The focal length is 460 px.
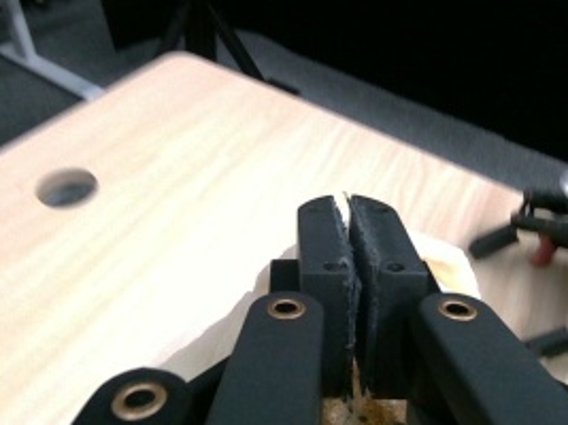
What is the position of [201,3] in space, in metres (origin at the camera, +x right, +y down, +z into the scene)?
(-0.264, -0.670, 1.473)

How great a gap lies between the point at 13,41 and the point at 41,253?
1.600 meters

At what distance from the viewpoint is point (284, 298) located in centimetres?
7.3

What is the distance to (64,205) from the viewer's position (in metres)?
0.401

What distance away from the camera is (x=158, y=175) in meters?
0.436

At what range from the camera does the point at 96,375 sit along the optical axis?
305 mm

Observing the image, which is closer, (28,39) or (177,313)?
(177,313)

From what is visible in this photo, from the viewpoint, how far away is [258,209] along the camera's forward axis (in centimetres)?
41.7

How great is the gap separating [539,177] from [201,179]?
4.246ft

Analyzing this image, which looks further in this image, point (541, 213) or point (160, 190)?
point (160, 190)

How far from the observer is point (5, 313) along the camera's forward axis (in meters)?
0.329

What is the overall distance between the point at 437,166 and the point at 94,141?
349 millimetres

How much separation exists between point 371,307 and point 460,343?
0.020m

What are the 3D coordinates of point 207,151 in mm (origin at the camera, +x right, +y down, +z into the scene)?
(-76, -61, 463)

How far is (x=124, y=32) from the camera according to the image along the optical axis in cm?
150.3

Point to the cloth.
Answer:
(449, 262)

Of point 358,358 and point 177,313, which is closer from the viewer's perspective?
point 358,358

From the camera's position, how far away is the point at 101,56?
1.787 meters
